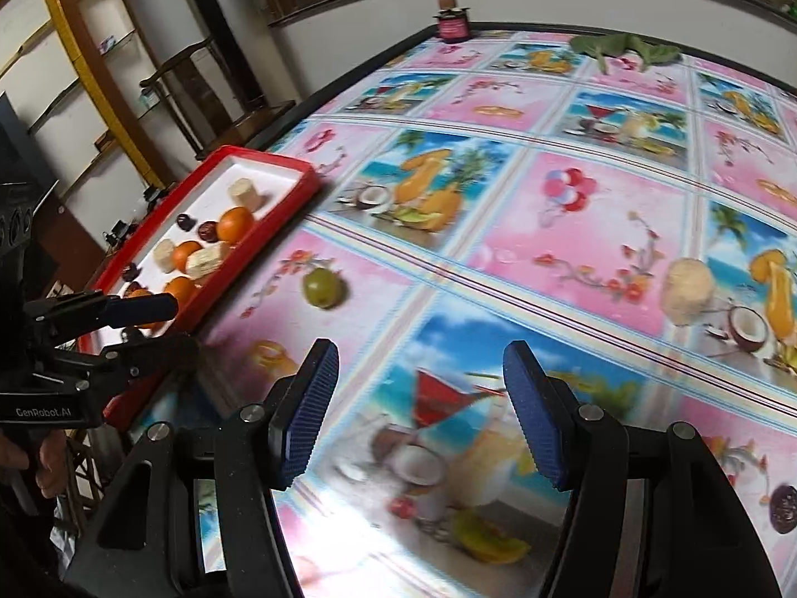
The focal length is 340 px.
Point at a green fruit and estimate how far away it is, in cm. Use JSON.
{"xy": [324, 287], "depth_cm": 20.8}
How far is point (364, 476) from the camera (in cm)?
14.1
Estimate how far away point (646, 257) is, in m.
0.176
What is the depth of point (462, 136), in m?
0.304
